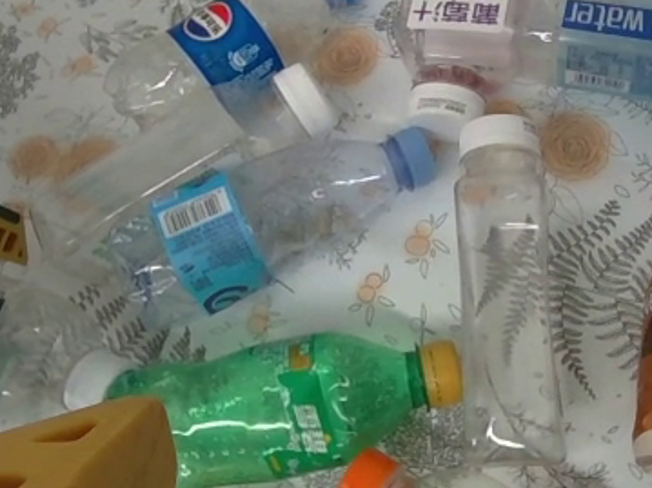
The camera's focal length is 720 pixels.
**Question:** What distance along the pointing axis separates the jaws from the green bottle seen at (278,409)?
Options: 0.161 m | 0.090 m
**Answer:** 0.161 m

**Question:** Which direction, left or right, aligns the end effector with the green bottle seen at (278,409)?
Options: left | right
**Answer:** left

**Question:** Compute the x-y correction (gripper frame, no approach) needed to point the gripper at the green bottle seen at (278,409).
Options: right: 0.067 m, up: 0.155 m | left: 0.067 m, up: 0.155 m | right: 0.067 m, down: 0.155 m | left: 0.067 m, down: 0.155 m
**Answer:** left: 0.067 m, down: 0.155 m

